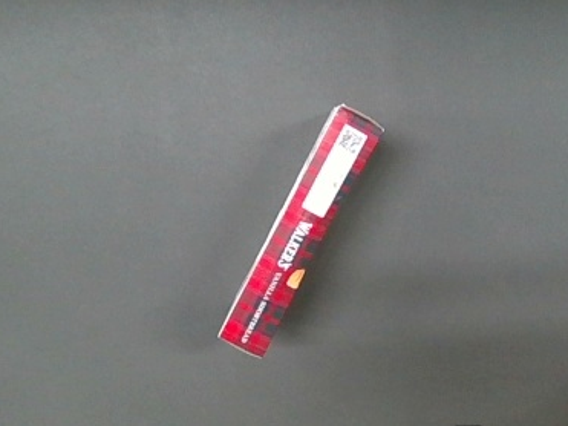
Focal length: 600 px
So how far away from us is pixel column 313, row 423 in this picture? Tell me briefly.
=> Close to 23.2 inches.
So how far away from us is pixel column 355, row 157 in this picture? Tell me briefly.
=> Close to 18.6 inches.
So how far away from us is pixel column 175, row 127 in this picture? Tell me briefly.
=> Close to 22.2 inches.
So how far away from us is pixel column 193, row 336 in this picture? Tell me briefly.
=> Close to 23.0 inches.
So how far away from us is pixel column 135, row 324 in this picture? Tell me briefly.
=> Close to 23.1 inches.
